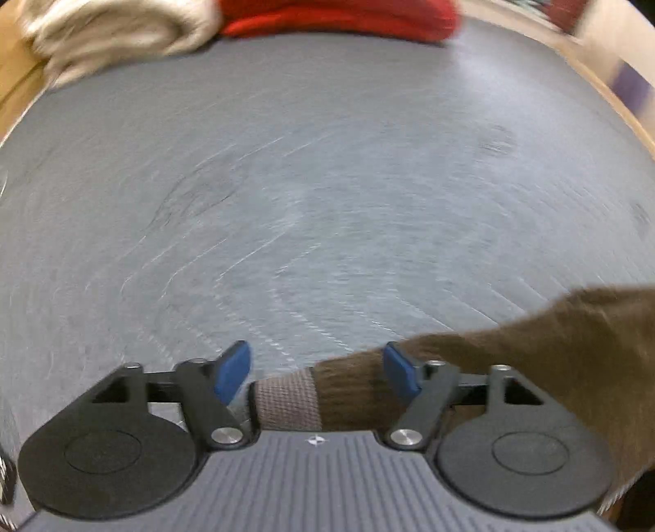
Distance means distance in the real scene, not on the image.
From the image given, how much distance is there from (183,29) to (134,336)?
636 millimetres

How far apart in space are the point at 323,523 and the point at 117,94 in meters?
0.682

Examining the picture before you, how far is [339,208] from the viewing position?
28.9 centimetres

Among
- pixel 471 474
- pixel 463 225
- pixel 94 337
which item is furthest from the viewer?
pixel 463 225

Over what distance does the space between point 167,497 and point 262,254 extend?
23.4 cm

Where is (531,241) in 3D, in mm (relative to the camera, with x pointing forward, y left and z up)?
(283, -234, 33)

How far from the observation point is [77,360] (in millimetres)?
207

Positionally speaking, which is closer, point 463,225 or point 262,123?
point 463,225

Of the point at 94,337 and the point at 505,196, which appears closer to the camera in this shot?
the point at 94,337

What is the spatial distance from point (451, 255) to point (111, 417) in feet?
0.920

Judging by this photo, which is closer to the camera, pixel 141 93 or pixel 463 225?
pixel 463 225

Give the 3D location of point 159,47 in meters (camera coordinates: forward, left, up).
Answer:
(0.472, 0.368, 0.506)

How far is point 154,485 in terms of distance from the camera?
0.040 meters

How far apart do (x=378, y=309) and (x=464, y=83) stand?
48.5 centimetres

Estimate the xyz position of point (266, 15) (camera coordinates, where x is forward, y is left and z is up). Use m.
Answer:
(0.484, 0.124, 0.562)

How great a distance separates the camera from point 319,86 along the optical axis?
401 mm

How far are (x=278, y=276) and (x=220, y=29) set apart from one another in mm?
621

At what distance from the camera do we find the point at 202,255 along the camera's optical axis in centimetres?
26.2

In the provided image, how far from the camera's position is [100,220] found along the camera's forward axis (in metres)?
0.281

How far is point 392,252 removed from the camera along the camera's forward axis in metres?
0.269

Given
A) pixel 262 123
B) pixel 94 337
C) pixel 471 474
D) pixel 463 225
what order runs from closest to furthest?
1. pixel 471 474
2. pixel 94 337
3. pixel 463 225
4. pixel 262 123

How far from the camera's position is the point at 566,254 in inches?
10.95

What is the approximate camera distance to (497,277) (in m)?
0.261
